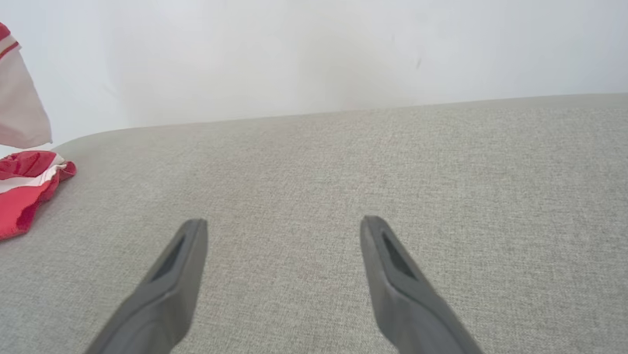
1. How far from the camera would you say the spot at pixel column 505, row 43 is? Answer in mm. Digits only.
505
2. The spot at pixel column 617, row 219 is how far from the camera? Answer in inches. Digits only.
8
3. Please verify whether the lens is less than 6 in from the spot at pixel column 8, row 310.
no
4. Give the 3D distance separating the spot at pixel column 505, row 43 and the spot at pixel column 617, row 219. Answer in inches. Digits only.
14
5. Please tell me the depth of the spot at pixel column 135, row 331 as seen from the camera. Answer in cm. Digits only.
7
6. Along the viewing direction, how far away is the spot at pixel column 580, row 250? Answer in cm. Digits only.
20
